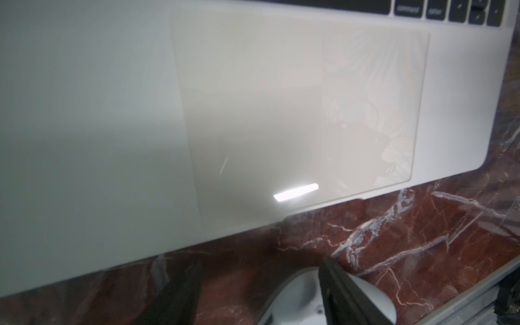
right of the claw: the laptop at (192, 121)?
No.

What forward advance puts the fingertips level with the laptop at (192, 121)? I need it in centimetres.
1 cm.

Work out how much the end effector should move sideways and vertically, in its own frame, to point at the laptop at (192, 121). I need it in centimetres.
Left by 3 cm; up by 7 cm.

